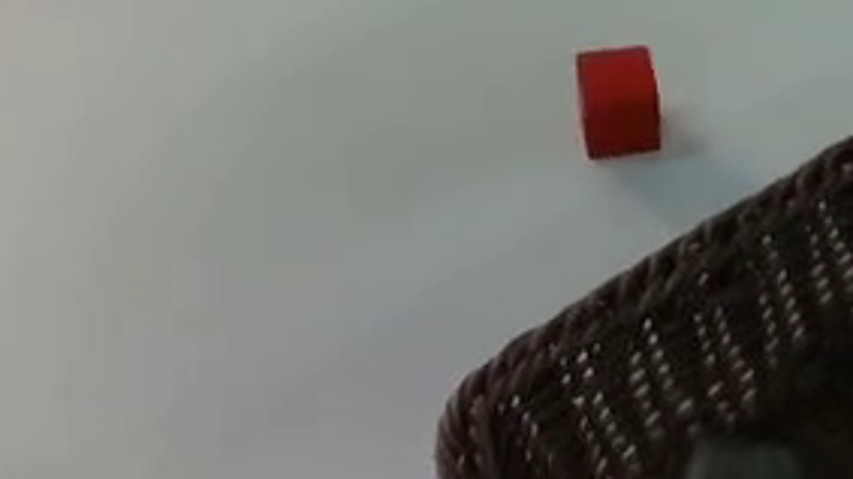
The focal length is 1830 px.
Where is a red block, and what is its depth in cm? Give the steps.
Location: (616, 79)
Endpoints: (613, 49), (625, 154)
Size in pixels = √((625 - 613)² + (154 - 49)²) = 106 px
Physical size ≈ 4.0 cm
Distance = focal length · physical size / size in pixels = 1830 · 4.0 / 106 = 69.1 cm
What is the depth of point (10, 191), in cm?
68.6
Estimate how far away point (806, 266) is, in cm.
58.7
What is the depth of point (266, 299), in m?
0.644
